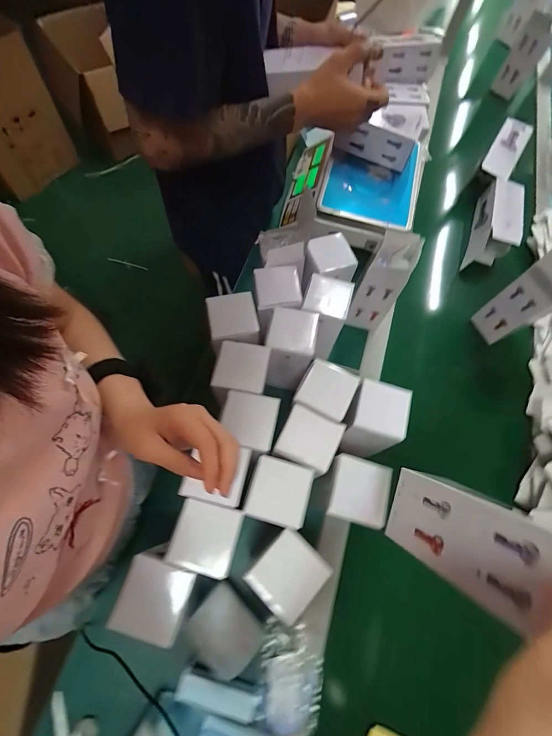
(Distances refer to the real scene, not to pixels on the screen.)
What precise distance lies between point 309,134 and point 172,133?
571 mm

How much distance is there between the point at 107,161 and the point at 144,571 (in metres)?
1.884

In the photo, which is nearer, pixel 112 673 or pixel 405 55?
pixel 112 673

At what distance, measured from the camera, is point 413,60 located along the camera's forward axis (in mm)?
845

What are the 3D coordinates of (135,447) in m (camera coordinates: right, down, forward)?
(-0.116, 0.066, 0.277)

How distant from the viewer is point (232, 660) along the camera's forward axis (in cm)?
42.3

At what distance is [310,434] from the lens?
447 millimetres

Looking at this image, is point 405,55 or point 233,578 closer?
point 233,578

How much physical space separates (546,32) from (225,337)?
3.916ft

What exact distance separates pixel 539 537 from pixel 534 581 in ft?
0.090

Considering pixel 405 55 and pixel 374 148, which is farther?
pixel 405 55

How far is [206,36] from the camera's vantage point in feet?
1.363

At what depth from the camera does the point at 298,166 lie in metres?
0.808

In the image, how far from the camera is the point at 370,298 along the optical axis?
598 mm

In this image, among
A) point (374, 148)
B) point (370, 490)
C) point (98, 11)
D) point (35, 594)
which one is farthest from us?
point (98, 11)

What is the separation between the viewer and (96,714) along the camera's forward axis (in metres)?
0.443

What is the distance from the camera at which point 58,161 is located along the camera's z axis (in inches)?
60.11

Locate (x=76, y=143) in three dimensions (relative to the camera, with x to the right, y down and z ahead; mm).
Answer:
(-953, -1075, 1604)

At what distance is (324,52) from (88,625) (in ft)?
2.964

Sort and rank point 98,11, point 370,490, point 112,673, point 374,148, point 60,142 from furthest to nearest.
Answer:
1. point 60,142
2. point 98,11
3. point 374,148
4. point 112,673
5. point 370,490

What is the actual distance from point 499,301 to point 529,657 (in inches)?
24.91

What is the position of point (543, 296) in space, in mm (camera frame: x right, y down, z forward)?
(452, -120, 568)

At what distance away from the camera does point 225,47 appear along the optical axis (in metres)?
0.426
